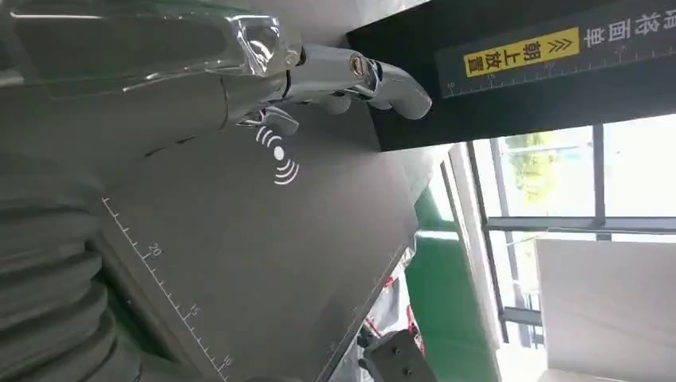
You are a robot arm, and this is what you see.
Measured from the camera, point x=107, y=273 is 185 millimeters away.
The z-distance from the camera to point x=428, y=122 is 380 millimeters.
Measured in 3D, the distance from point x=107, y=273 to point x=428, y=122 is 321 millimeters.
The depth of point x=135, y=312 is 197 millimeters.
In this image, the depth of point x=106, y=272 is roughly 185 millimeters.
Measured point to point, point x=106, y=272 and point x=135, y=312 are 30 millimeters apart.
